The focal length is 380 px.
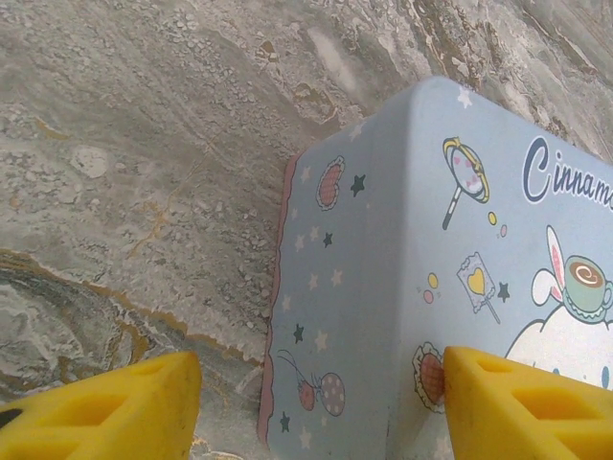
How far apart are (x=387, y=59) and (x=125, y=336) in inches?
6.93

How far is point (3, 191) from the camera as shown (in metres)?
0.110

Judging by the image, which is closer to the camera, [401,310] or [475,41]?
[401,310]

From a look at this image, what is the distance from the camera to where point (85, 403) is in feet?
0.231

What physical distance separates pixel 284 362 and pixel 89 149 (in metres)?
0.096

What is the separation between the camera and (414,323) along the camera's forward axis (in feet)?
0.288

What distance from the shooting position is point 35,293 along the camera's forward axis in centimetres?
11.2

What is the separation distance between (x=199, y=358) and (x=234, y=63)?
11.5 centimetres

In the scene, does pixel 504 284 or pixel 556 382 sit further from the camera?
pixel 504 284

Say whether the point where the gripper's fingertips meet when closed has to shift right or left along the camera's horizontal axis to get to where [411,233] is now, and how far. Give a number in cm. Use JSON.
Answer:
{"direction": "right", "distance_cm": 2.2}

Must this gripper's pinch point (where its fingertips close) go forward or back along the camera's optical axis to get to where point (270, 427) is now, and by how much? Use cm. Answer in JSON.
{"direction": "forward", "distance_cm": 3.8}

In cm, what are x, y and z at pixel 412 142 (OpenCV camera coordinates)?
(2.5, -2.2, 9.2)

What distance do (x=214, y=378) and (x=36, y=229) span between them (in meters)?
0.076

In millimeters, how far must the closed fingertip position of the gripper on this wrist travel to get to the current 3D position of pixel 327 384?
14

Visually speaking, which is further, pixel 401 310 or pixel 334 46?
pixel 334 46

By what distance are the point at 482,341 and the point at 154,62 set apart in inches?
5.55

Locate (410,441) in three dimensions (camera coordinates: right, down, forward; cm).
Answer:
(2.3, 4.8, 8.5)

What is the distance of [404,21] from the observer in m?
0.205

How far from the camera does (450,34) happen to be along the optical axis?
22.5 centimetres

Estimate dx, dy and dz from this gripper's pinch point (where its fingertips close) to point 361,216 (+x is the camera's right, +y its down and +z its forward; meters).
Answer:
(0.012, -0.039, 0.010)

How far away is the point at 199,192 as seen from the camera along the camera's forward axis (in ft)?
0.459

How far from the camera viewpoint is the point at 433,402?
89mm

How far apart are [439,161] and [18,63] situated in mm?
128

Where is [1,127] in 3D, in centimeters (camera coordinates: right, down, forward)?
(-9.2, -3.1, 11.1)

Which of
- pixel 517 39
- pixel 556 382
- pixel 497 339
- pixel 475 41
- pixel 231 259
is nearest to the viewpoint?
pixel 556 382

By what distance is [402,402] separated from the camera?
8.4cm

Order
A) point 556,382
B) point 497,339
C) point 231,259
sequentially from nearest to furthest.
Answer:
point 556,382 → point 497,339 → point 231,259
